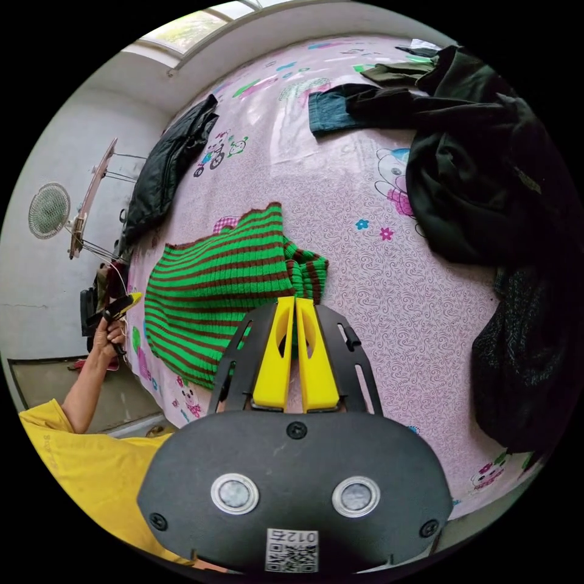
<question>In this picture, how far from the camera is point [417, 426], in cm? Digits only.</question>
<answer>13.3</answer>
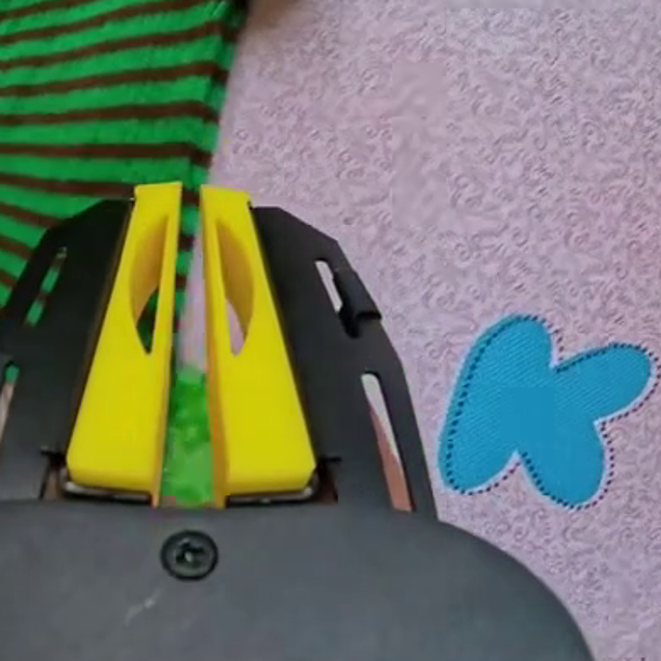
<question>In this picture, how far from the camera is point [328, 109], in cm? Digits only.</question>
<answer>18.0</answer>
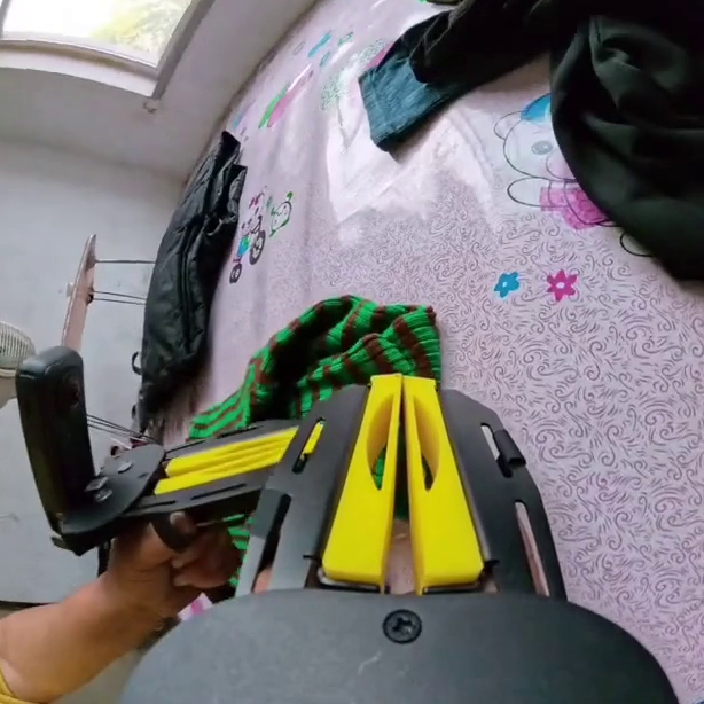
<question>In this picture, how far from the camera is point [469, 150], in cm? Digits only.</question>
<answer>18.1</answer>
